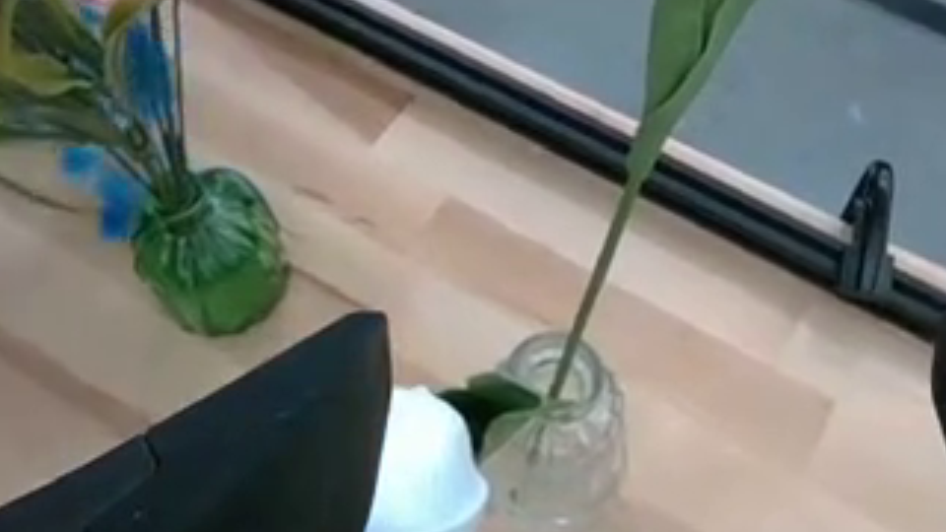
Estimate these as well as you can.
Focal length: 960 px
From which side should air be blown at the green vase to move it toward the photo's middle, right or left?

left

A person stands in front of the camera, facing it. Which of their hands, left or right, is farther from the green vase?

left

